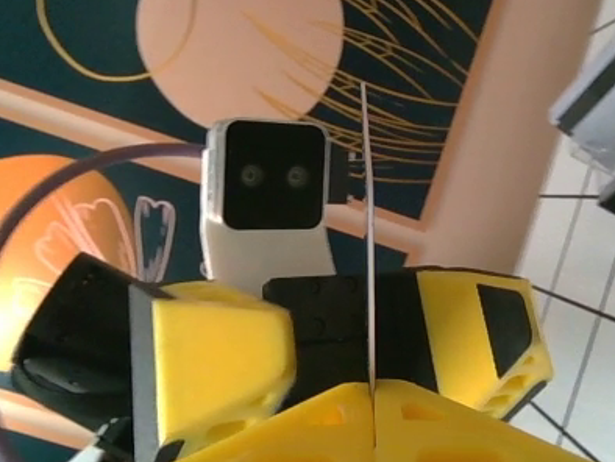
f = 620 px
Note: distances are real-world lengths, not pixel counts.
What is the direct line distance between point (209, 362) and point (484, 47)? 70.4 centimeters
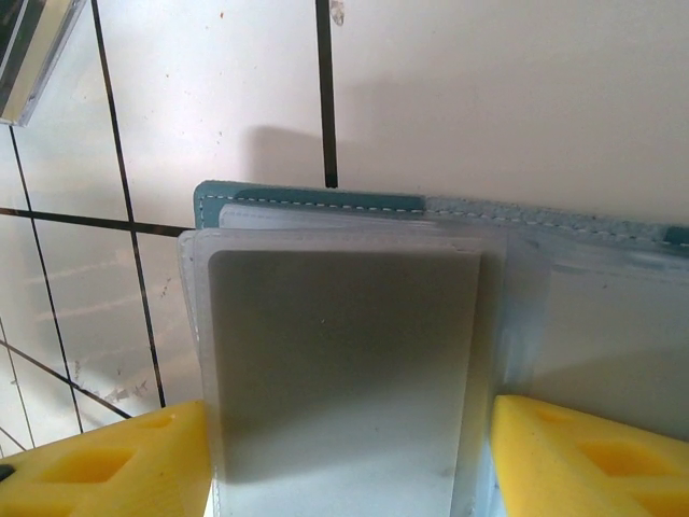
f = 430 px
What is the direct line distance between point (470, 319) and point (140, 140)? 13.2 centimeters
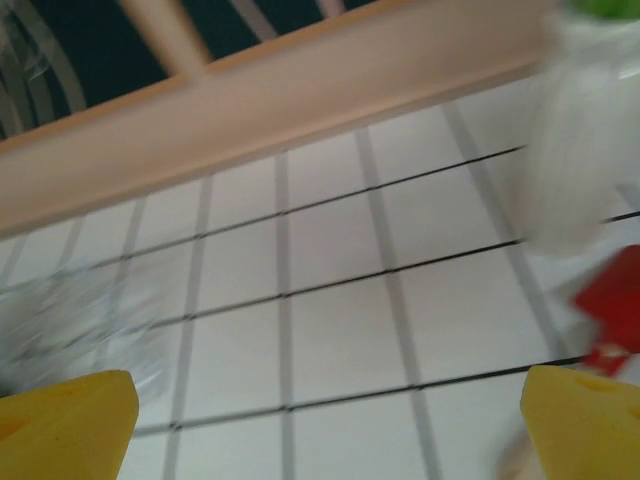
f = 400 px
What is the direct line distance between point (453, 203) and point (419, 236)? 4.6 centimeters
